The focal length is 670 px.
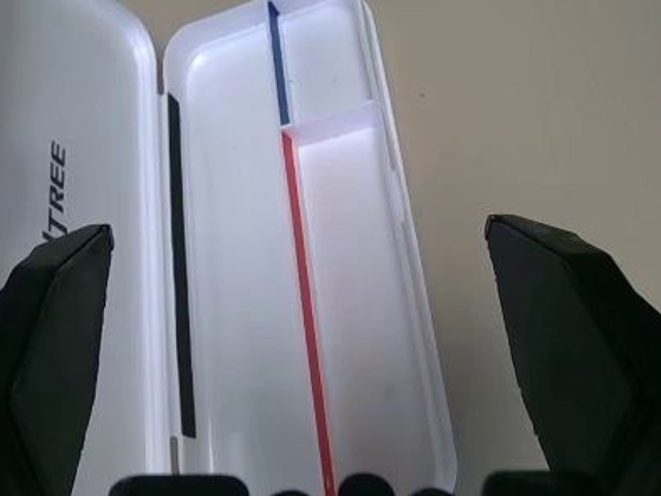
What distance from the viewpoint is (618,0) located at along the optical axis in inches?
9.20

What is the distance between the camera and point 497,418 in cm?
20.6

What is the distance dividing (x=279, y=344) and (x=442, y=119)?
0.098 m

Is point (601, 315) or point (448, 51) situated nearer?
point (601, 315)

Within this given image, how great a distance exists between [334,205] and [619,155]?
9.2cm

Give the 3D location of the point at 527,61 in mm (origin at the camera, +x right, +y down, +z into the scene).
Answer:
(68, -66, 237)

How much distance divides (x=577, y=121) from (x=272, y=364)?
0.423 feet

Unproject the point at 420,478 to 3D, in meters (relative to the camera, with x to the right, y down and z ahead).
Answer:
(0.026, 0.068, 0.204)

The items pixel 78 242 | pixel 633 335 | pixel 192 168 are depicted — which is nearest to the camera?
pixel 633 335

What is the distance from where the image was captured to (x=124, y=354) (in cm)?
21.6

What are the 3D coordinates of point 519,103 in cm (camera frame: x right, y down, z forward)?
(6.4, -5.0, 23.4)

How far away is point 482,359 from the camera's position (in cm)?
21.2

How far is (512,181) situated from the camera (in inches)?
8.91

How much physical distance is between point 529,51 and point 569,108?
2.7 cm

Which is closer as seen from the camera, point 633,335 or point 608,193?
point 633,335

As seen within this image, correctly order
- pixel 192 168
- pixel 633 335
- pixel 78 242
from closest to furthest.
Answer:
pixel 633 335
pixel 78 242
pixel 192 168

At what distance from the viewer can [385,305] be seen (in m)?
0.222

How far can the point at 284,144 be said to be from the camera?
24.6 centimetres

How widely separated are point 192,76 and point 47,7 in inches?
2.66

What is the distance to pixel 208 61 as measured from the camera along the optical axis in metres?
0.272

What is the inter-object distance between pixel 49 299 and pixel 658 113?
19.8cm

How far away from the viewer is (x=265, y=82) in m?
0.261

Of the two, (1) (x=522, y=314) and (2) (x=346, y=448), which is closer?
(1) (x=522, y=314)
